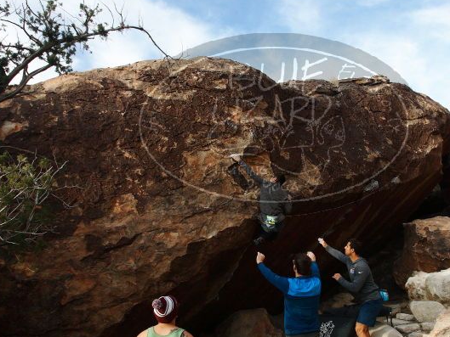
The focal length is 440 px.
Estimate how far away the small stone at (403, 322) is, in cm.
576.2
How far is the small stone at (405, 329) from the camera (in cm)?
553.1
